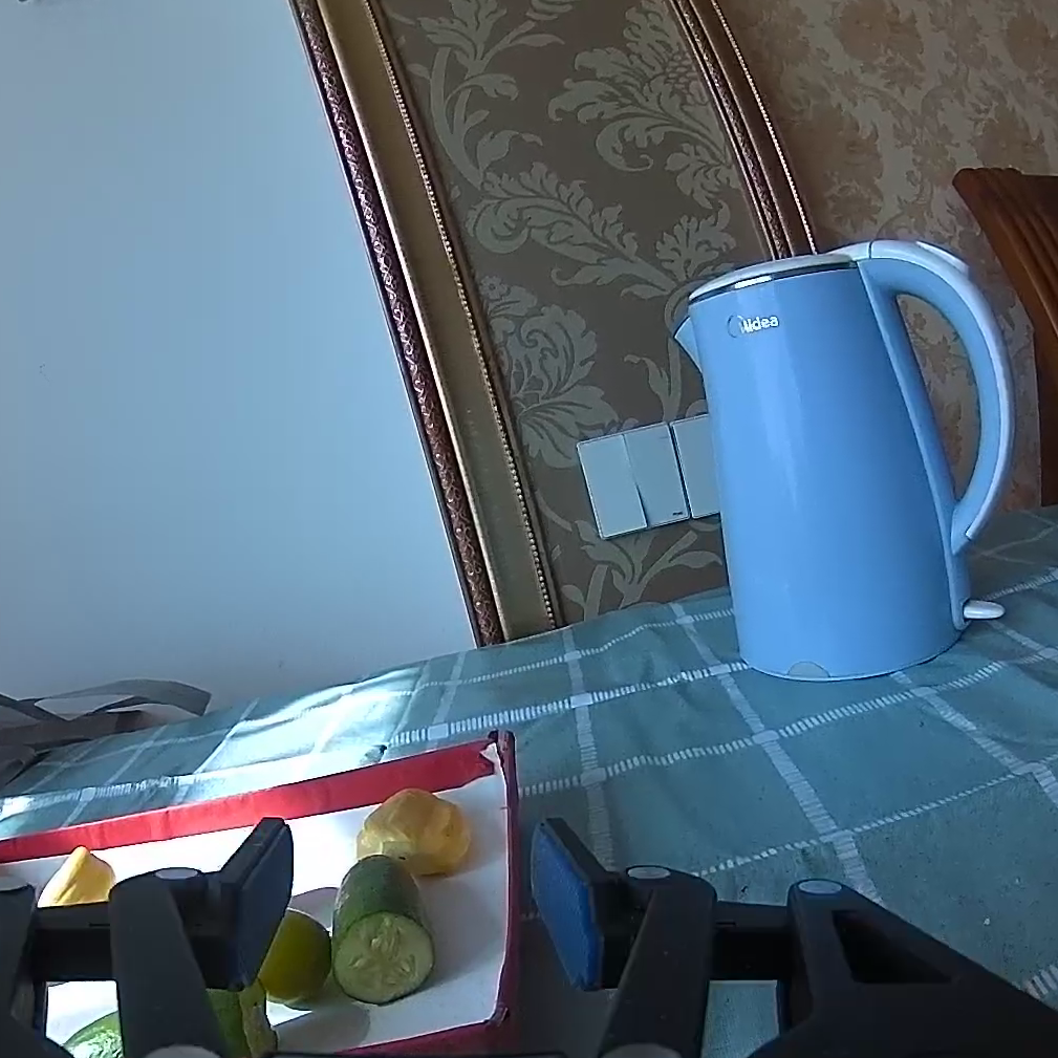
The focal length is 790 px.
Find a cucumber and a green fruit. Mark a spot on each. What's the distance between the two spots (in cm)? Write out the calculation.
Cucumber: pixel (382, 941), depth ≈ 24.2 cm
Green fruit: pixel (295, 969), depth ≈ 24.7 cm
Gap across the image ≈ 3.3 cm
Depth gap = 24.7 - 24.2 = 0.5 cm
Total distance = sqrt(gap across the image^2 + depth gap^2) = sqrt(3.3^2 + 0.5^2) = 3.3 cm
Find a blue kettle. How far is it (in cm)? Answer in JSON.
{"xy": [848, 529], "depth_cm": 37.1}
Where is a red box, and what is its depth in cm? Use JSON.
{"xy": [475, 908], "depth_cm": 28.4}
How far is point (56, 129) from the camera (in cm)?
71.8
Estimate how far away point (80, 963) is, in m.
0.083
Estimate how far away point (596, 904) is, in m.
0.094
